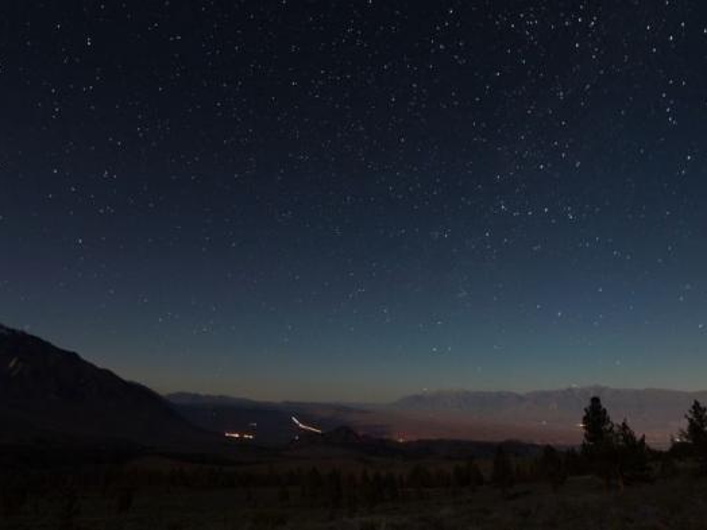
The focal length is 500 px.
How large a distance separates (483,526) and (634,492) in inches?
561

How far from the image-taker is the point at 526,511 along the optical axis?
2252 cm

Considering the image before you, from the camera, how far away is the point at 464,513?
27.5m

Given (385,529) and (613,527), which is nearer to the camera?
(613,527)

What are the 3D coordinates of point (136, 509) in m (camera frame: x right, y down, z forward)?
(-32.19, 36.30, 74.79)

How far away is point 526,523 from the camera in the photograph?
18.8m

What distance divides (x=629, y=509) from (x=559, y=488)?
42690 millimetres

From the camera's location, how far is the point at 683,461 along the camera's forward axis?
59.1 metres

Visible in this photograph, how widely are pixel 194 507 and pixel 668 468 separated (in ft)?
208

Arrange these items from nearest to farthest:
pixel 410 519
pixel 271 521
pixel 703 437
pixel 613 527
pixel 613 527 → pixel 410 519 → pixel 271 521 → pixel 703 437

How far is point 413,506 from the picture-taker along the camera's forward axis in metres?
56.7

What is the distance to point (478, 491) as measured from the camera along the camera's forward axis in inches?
3130

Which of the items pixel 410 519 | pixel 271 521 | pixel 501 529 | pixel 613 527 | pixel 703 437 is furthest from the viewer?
pixel 703 437

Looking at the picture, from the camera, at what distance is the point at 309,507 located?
7797 cm

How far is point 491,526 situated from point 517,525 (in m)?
0.93

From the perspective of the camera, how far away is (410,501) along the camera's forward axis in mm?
72580

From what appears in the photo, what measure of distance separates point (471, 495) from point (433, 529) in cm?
5635

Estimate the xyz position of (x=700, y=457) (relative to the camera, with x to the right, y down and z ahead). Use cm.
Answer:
(3078, 1705, 4446)

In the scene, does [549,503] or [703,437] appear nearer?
[549,503]

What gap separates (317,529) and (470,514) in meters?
8.43

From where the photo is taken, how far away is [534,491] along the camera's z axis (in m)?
59.6

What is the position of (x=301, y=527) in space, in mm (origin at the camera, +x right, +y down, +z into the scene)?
(-2621, 13325, 25479)

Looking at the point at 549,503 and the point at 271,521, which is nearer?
the point at 549,503
